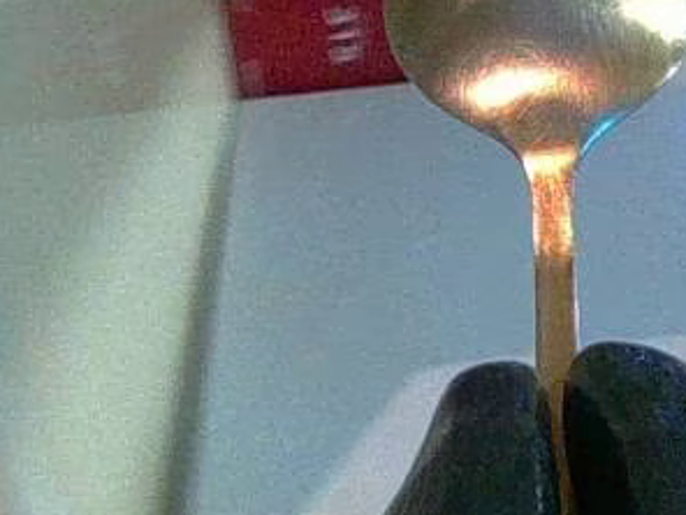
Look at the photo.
how far is the point at (142,483) from the point at (631,45) in real life
The vector from the point at (631,45) to the point at (142,483) has a length of 7.7in.
Estimate the real-world distance between the point at (225,379) and the point at (251,511).
The segment joining the point at (225,379) and the point at (251,511) has a length of 3.0in.
What depth does the camera see the point at (251,511) at?
The point at (251,511) lies at roughly 10.8in from the camera.
For the log: distance between the point at (450,66) and the point at (453,100)?
As the crow flies, the point at (450,66) to the point at (453,100) is 0.2in.
Is the point at (631,45) more in the foreground than the point at (142,483)? (Y/N)
Y
What depth would a depth sensor at the camera report for the point at (450,66)?
From the viewpoint of this photo, the point at (450,66) is 5.0in away.
Does the point at (663,509) lie beyond 2in of the camera? (Y/N)
Y
